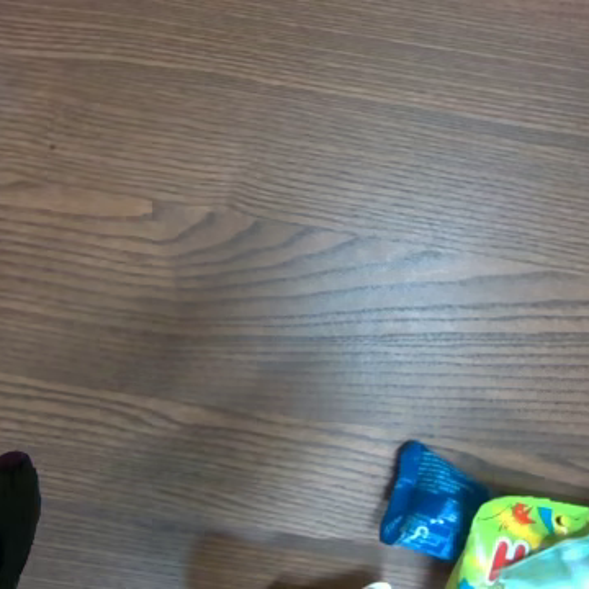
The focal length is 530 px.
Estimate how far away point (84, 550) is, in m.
0.326
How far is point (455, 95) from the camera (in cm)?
35.2
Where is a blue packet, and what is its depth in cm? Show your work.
Location: (437, 498)
Endpoints: (423, 552), (448, 462)
Size in pixels = √((448 − 423)² + (552 − 462)²) = 93 px
True size ≈ 5.3 cm
Distance = focal length × true size ÷ size in pixels = 530 × 5.3 ÷ 93 = 30.2 cm
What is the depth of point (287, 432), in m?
0.335
